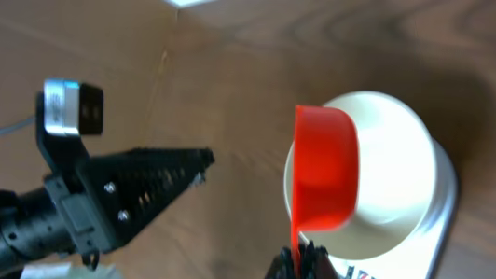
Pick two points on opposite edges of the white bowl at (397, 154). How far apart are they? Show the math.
Actual size ~ 15.6 cm
Edges: (360, 258), (388, 96)
Apparent size = sqrt((388 - 360)**2 + (258 - 96)**2) = 164 px
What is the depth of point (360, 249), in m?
0.30
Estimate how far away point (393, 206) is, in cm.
33.4
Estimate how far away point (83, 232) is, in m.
0.21
